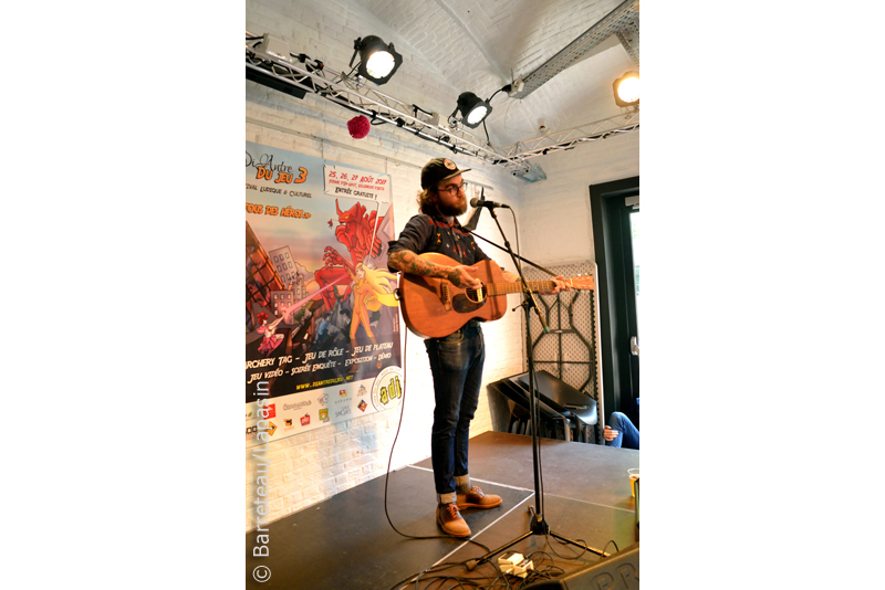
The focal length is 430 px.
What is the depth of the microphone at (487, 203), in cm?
191.4
